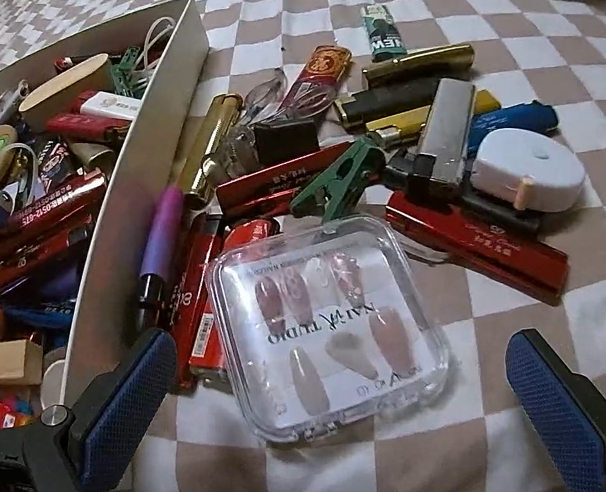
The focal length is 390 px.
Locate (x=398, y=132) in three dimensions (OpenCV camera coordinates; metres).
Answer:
(0.048, -0.058, 0.189)

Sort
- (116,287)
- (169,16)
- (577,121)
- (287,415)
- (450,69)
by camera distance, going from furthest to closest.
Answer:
(169,16), (450,69), (577,121), (116,287), (287,415)

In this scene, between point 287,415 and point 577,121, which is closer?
point 287,415

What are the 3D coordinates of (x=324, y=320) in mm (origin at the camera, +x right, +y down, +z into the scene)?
(8, 27, 139)

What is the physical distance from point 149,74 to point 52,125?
0.079 metres

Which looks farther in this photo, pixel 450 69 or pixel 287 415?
pixel 450 69

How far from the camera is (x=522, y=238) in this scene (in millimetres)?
140

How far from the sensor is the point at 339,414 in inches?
4.83

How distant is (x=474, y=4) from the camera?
0.250 metres

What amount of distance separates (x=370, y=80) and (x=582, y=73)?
15.0 cm

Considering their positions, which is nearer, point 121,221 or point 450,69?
point 121,221

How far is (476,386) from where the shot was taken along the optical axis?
0.401 ft

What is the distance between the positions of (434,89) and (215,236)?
0.462 feet

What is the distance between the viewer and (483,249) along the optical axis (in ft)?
0.457

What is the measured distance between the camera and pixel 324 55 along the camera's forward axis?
0.740 feet

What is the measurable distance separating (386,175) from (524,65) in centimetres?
13.7

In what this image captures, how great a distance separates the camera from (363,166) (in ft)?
0.492

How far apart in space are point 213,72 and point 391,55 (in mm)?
126

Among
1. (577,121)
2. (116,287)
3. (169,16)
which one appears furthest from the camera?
(169,16)

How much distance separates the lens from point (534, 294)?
133 millimetres

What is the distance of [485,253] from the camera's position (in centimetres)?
13.9

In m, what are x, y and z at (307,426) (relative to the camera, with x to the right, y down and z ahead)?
(0.000, 0.060, 0.120)

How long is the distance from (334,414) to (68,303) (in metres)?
0.133
